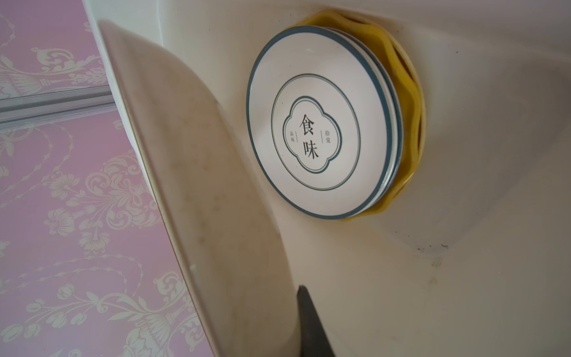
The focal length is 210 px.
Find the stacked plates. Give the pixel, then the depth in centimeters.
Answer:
[317,124], 21.4 centimeters

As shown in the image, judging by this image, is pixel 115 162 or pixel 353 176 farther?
pixel 115 162

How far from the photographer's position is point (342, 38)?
0.509 feet

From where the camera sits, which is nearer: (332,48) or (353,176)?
(332,48)

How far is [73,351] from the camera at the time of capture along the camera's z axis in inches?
15.00

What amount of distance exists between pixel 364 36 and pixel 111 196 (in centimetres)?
54.9

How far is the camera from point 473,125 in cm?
16.7

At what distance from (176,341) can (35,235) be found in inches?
13.26

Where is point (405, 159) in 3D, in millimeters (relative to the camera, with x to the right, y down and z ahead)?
(93, -14, 166)

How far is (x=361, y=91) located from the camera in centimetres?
16.4

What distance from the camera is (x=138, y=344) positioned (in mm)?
436

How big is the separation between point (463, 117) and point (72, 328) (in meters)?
0.651

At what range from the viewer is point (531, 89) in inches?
5.52

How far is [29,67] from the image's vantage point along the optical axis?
1.123ft

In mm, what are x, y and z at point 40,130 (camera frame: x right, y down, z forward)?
(-488, -89, 412)

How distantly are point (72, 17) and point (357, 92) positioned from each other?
428 mm

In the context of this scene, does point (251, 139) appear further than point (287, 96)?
Yes

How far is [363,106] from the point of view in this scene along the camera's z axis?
17.0 cm
